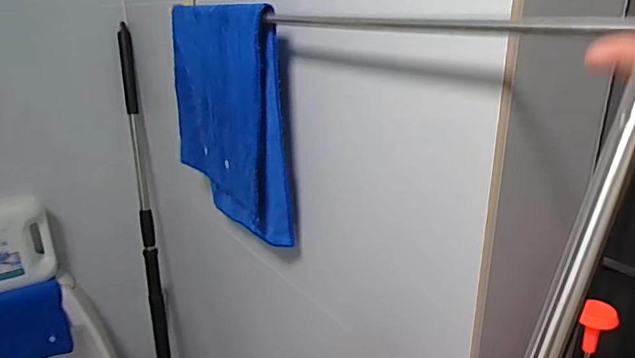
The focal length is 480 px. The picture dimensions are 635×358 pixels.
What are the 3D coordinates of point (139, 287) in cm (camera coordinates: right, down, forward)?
(-41.1, 24.9, 110.3)

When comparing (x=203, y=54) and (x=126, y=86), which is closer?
(x=203, y=54)

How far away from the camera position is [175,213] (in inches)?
42.85

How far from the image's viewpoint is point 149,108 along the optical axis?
1.03 m

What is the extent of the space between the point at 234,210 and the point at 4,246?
490mm

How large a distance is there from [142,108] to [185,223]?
0.893ft

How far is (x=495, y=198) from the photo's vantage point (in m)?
0.37

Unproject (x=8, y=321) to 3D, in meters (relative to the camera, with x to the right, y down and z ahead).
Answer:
(-0.579, 0.268, 0.900)

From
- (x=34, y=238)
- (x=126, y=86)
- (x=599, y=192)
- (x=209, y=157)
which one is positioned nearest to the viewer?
(x=599, y=192)

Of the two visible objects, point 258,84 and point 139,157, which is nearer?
point 258,84

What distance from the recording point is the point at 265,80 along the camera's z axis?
1.761 feet

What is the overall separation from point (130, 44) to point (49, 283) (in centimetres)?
50.9

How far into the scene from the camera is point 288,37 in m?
0.54

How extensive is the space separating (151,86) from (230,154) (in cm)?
48.7

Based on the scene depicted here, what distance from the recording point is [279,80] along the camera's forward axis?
53.7 centimetres

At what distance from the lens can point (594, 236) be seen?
0.21 meters

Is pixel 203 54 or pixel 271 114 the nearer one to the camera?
pixel 271 114

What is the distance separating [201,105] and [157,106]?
0.40 m

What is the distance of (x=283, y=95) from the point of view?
1.823 feet

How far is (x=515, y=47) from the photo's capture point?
336 mm

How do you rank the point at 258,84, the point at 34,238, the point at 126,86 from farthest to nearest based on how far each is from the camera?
the point at 126,86, the point at 34,238, the point at 258,84

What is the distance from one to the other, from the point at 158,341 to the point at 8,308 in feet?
1.23

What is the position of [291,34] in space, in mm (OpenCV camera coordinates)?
(-29, -160, 540)
